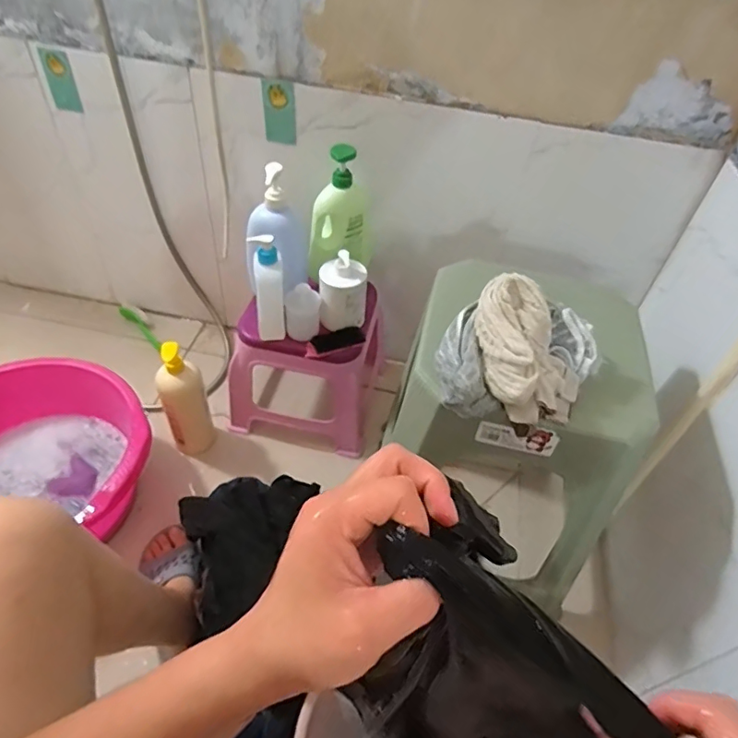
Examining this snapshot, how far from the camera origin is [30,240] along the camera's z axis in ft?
4.471

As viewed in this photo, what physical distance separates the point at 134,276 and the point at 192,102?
531 mm

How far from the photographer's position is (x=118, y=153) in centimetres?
108.1

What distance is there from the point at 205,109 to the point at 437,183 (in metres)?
0.443

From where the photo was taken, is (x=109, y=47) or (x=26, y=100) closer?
(x=109, y=47)

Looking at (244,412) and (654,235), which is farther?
(244,412)

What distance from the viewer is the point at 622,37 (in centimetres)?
76.7

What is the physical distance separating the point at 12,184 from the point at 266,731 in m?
1.403

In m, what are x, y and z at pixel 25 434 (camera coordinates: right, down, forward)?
(-0.672, 0.129, 1.031)

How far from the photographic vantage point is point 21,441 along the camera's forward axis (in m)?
1.022

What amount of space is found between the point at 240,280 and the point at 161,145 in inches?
13.42

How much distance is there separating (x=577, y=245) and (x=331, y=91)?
532 millimetres

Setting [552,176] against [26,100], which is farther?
[26,100]

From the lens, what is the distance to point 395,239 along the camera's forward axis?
1.069 metres

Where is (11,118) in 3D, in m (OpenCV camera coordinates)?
(-0.770, -0.539, 1.135)

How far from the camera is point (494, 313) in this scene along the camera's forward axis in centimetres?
58.9

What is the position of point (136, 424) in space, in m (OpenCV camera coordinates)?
(-0.400, 0.096, 0.909)

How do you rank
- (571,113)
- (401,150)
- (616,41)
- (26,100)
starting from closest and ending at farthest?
(616,41) < (571,113) < (401,150) < (26,100)

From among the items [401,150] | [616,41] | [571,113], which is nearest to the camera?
[616,41]

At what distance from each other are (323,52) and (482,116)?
283 mm

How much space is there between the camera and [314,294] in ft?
3.076

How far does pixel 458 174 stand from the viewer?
960 mm

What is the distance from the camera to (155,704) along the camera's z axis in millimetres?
253
